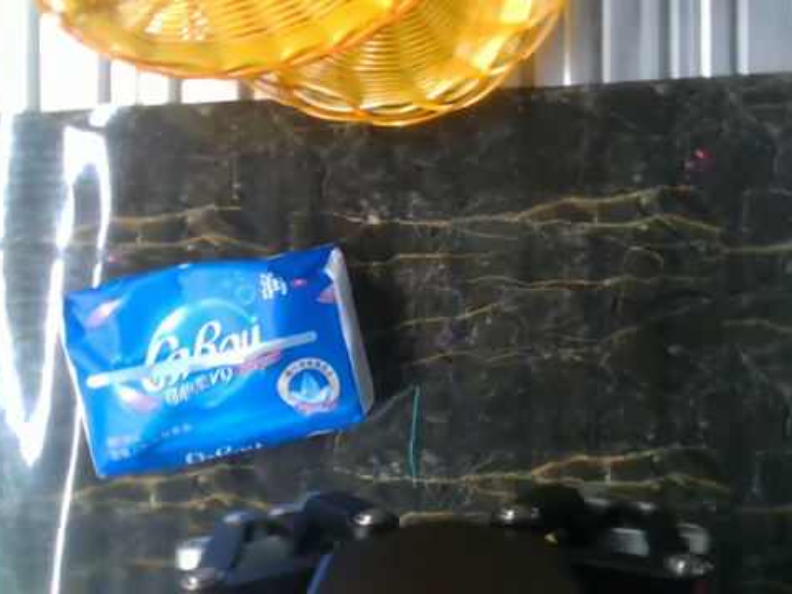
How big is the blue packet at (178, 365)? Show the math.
Physical span: about 14.3 cm
Opposite edges: (77, 389), (357, 325)
Span in pixels = sqrt((357 - 77)^2 + (389 - 325)^2) = 287 px
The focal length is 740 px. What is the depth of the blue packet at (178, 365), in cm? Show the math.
Distance from the camera = focal length * physical span / span in pixels = 740 * 14.3 / 287 = 36.9 cm
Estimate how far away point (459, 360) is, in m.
0.43
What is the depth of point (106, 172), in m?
0.42
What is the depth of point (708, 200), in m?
0.43
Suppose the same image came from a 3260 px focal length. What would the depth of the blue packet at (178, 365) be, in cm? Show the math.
Distance from the camera = focal length * physical span / span in pixels = 3260 * 14.3 / 287 = 162.4 cm
